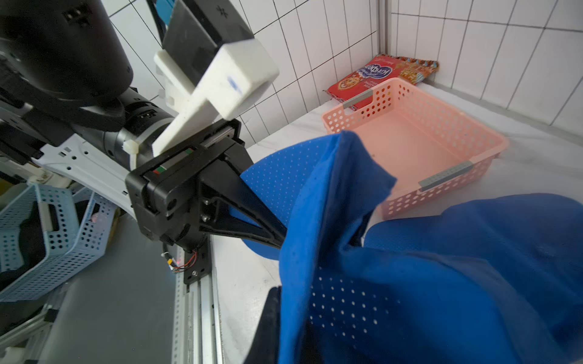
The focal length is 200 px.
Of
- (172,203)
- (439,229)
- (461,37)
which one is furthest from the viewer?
(461,37)

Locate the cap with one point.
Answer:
(378, 284)

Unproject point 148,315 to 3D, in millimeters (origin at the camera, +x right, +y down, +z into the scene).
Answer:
(-310, 288, 470)

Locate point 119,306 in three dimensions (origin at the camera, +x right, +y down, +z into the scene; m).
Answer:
(-0.418, 0.296, 0.519)

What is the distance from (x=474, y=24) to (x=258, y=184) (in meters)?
0.612

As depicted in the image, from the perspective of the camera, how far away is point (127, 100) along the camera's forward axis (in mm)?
177

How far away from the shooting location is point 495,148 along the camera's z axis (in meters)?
0.306

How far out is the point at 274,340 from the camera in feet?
0.207

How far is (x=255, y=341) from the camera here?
0.063 metres

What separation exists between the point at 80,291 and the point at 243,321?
1.905ft

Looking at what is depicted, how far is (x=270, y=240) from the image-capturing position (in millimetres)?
145

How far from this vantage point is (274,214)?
0.470 ft

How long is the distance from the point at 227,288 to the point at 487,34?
74.2cm

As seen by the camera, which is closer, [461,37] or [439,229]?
[439,229]

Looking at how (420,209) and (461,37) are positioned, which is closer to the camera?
(420,209)

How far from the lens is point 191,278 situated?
476 mm

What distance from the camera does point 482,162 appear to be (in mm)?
323

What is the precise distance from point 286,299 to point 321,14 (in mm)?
725
